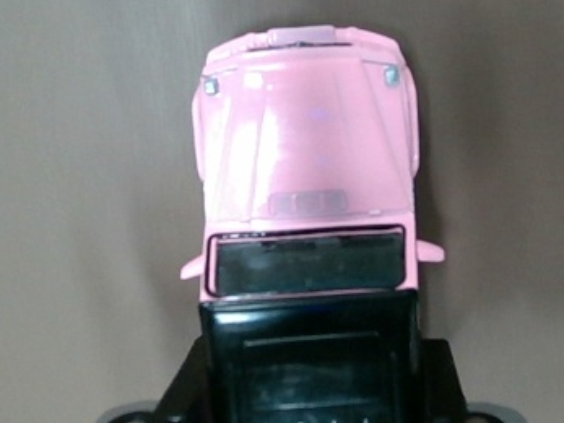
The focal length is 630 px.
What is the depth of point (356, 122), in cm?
14.0
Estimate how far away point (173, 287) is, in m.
0.168
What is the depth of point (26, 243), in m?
0.165
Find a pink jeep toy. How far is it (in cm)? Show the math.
Pixel: (303, 111)
Opposite edges: (297, 28), (313, 293)
Apparent span = sqrt((313 - 297)**2 + (293 - 28)**2) = 265 px
True span ~ 6.0 cm
Depth = focal length * true span / apparent span = 630 * 6.0 / 265 = 14.3 cm
